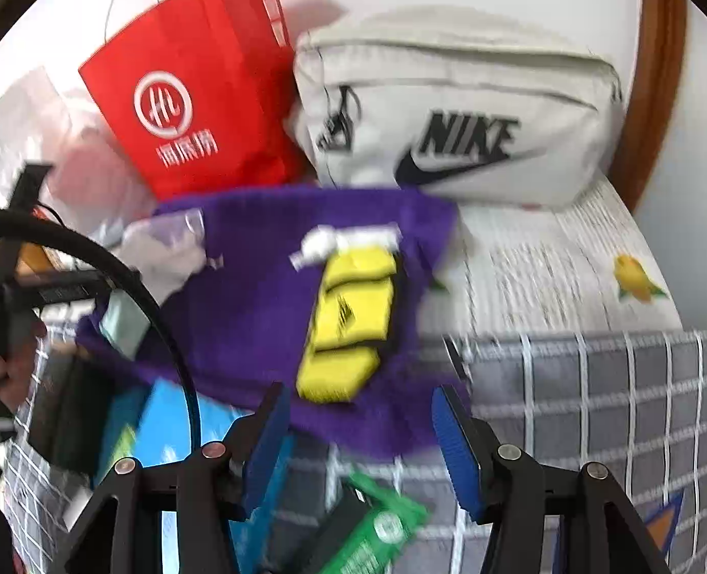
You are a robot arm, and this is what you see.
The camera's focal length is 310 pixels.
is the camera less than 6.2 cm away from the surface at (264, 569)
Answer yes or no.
No

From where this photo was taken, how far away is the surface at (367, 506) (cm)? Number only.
15.5

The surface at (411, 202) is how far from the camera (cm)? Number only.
26.0

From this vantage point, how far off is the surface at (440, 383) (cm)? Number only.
17.2

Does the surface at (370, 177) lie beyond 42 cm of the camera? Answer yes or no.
No

